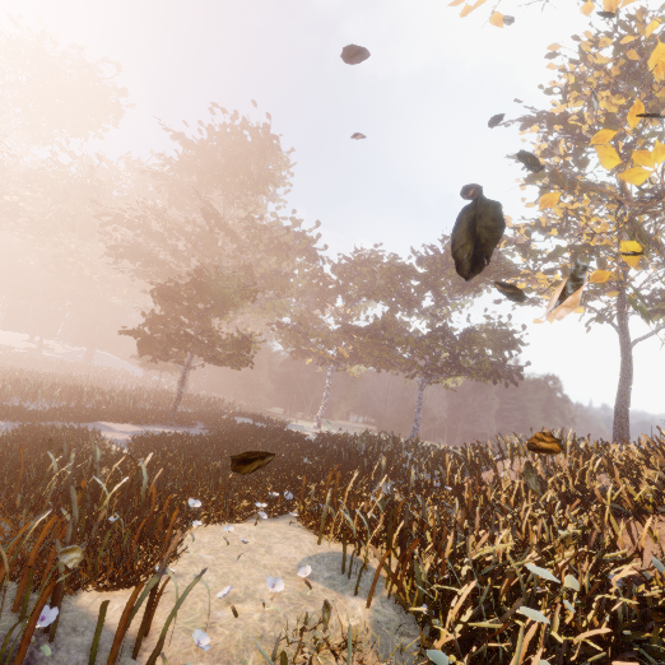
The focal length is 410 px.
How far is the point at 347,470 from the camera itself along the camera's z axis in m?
15.4

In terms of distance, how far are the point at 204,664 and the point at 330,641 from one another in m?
1.74

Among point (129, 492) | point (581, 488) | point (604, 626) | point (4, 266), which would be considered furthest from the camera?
point (4, 266)

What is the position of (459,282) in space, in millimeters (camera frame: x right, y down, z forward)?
(11187, -4503, 34746)

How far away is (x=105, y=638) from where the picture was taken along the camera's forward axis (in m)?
4.84

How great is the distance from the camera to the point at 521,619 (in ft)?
20.2

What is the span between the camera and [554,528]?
933 cm

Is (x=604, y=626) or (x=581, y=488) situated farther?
(x=581, y=488)

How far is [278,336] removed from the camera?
44.7m

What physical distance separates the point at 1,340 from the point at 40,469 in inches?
3345

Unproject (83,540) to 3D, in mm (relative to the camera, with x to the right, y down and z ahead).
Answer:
(-3938, 3292, 7029)

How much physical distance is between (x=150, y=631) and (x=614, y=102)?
36.2 meters

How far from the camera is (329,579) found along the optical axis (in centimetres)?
681

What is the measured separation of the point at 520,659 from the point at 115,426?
1943 cm

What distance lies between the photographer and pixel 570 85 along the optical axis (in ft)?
95.9

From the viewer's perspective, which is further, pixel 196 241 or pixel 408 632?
pixel 196 241

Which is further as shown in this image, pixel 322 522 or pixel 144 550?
pixel 322 522

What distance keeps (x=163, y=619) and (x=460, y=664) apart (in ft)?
12.2

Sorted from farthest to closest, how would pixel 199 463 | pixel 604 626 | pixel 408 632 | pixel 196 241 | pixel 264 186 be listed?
1. pixel 264 186
2. pixel 196 241
3. pixel 199 463
4. pixel 604 626
5. pixel 408 632

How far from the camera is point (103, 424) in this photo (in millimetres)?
19955

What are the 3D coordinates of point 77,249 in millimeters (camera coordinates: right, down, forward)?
(-30067, -10125, 50288)

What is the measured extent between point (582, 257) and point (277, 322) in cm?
3126

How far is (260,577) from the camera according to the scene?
6.59 metres
